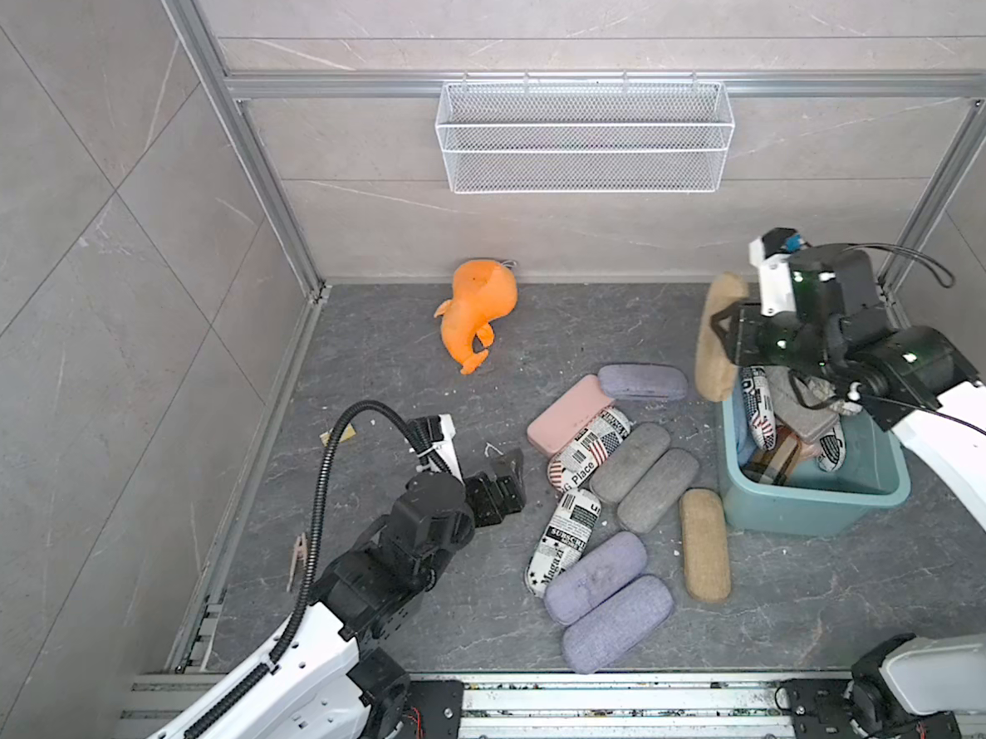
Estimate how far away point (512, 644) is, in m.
0.808
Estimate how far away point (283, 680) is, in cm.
49.0
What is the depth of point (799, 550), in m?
0.888
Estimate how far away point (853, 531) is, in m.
0.902
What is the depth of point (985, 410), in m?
0.466
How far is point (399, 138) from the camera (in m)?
1.020
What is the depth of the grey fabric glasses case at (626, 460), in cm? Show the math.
Opposite edges: (591, 492), (662, 427)
Physical size ≈ 15.9 cm
Size in pixels = √((662 - 591)² + (492 - 427)²) = 96 px
Focal length ≈ 610 px
Depth = focal length · physical size / size in pixels = 610 · 15.9 / 96 = 101.0 cm
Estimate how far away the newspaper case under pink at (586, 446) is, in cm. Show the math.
Opposite edges: (551, 482), (622, 411)
Physical size ≈ 16.4 cm
Size in pixels = √((622 - 551)² + (482 - 411)²) = 100 px
Depth = focal length · physical size / size in pixels = 610 · 16.4 / 100 = 100.0 cm
